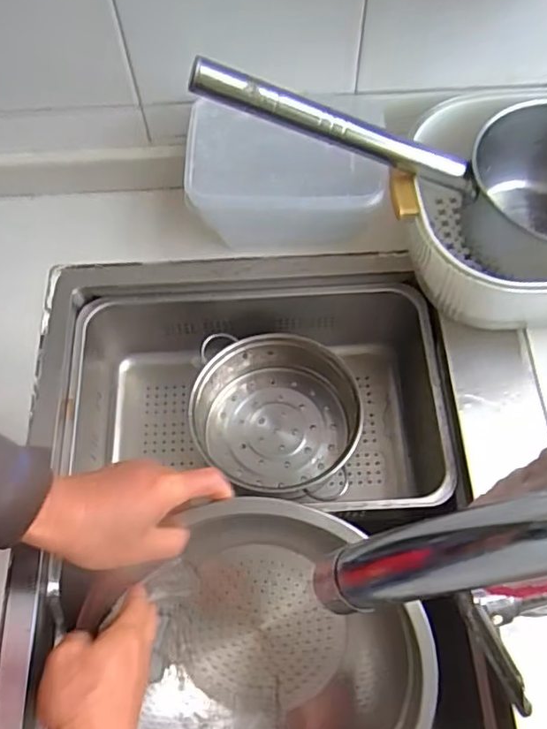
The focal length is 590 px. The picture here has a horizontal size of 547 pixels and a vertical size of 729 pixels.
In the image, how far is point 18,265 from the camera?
0.703 meters

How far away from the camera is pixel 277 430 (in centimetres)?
64.2

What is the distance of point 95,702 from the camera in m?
0.346

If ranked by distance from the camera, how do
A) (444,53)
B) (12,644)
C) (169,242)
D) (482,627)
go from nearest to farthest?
(482,627) → (12,644) → (444,53) → (169,242)

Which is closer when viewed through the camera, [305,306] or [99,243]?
[305,306]

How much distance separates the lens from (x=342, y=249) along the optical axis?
597 mm

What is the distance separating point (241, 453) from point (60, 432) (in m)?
0.186

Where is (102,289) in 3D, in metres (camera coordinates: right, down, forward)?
(-0.169, -0.073, 0.598)

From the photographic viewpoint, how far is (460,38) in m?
0.567

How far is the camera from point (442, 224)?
23.52 inches

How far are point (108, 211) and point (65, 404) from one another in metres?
0.235

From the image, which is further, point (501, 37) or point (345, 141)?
point (501, 37)

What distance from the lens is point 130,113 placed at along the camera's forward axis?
22.82 inches

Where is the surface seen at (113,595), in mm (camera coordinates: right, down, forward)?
(-131, 190, 472)

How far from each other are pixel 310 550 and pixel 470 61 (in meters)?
0.481

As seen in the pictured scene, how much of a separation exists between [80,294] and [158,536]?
0.281m

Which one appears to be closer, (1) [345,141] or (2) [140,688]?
(2) [140,688]

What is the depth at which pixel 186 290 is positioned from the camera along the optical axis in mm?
602

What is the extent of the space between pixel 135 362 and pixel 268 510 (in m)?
0.301

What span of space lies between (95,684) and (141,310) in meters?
0.364

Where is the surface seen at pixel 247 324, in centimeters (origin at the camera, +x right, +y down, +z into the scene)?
(-2.7, -4.0, 63.9)

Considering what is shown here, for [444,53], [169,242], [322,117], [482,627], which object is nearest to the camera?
[482,627]

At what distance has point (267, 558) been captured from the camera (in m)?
0.539
